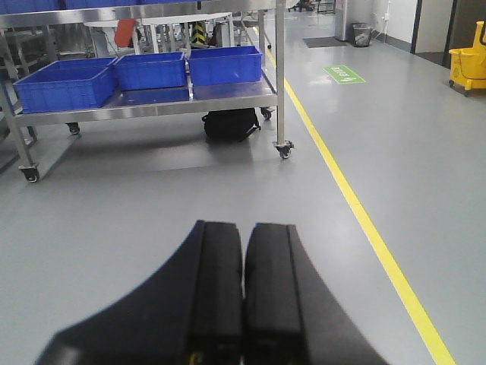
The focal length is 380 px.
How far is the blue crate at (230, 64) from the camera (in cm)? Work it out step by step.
Real size ≈ 43.6 cm
Edges: (189, 68), (261, 62)
Apparent size = √((261 - 189)² + (68 - 62)²) = 72 px
Depth = focal length × real size / apparent size = 380 × 43.6 / 72 = 230.1 cm
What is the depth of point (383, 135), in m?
2.407
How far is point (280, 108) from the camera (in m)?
2.026
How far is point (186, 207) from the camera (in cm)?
176.2
